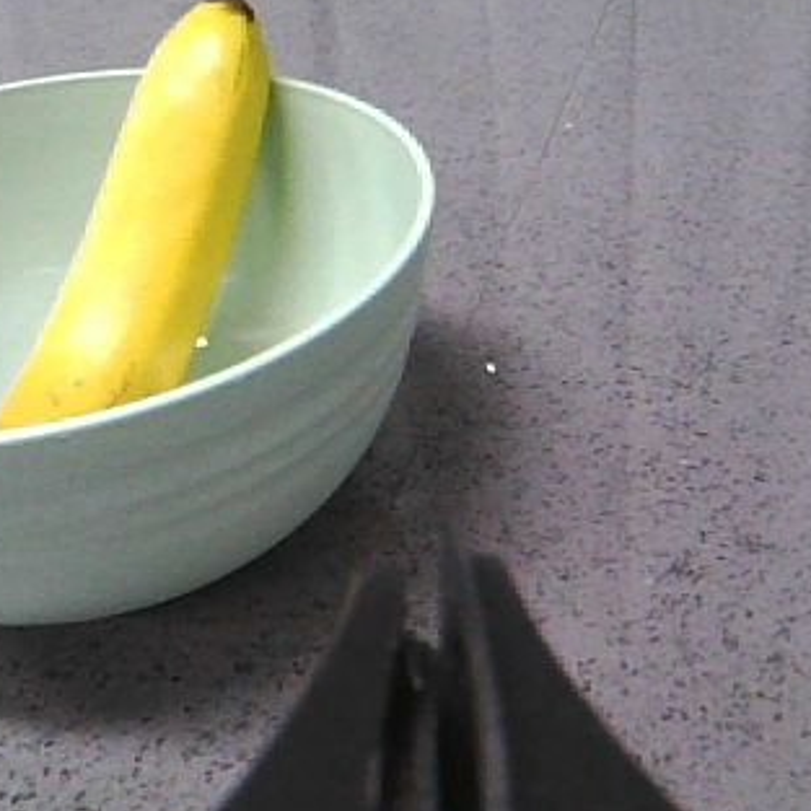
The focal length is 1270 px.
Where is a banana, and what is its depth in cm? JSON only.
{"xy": [125, 319], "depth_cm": 34.8}
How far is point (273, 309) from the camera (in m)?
0.410
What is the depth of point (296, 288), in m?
0.405
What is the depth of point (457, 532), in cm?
35.4
